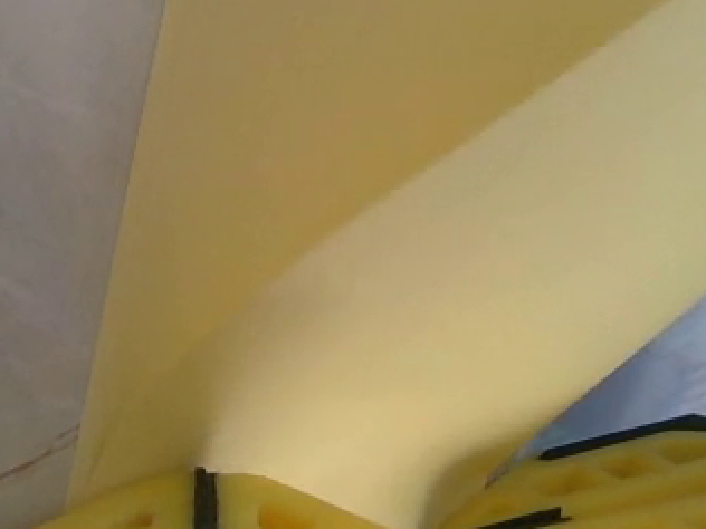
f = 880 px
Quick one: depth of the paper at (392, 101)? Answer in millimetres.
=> 96 mm.
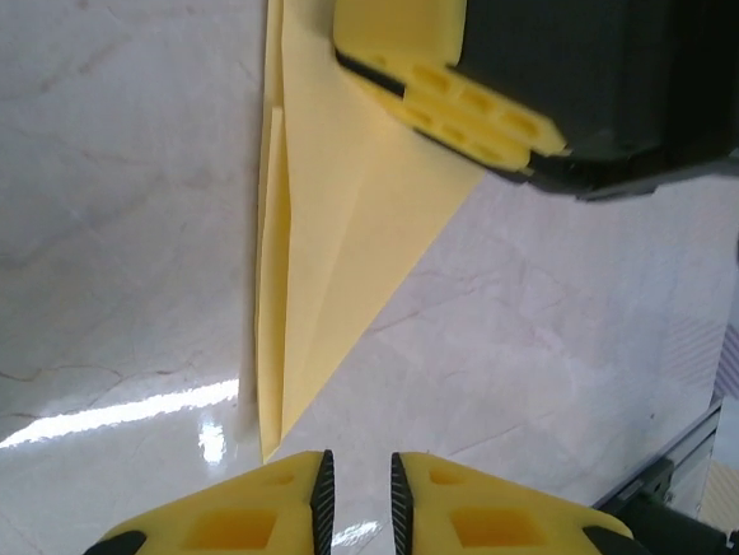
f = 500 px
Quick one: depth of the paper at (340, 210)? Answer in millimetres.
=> 151 mm.
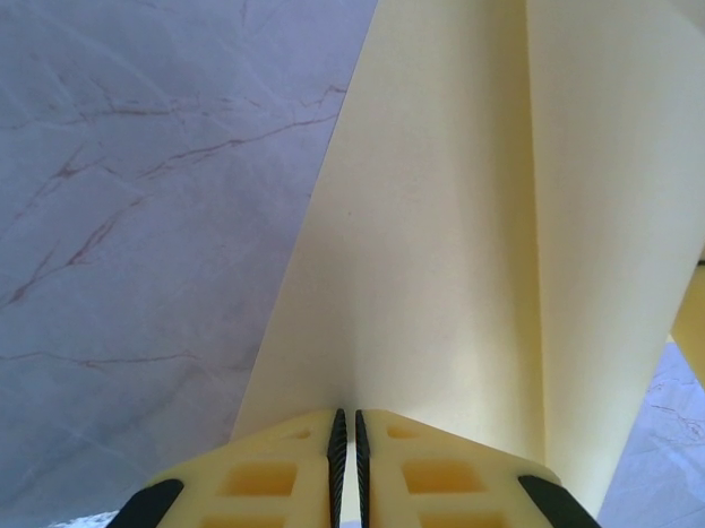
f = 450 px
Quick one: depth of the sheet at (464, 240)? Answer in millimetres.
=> 90 mm.
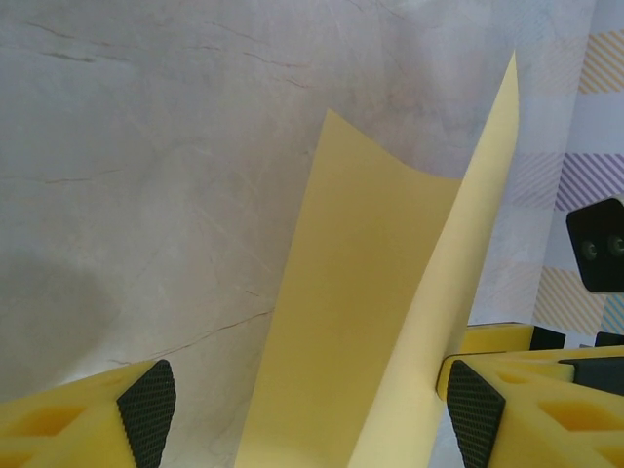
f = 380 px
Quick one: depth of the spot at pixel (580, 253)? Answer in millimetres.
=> 188 mm.
